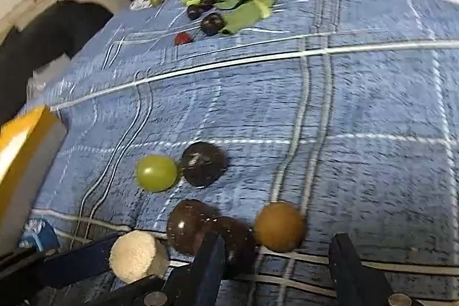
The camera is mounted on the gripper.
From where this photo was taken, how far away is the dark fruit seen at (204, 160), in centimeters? 17.2 cm.
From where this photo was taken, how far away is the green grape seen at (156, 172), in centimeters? 18.1 cm.
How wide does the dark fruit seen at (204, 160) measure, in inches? 1.0 in.
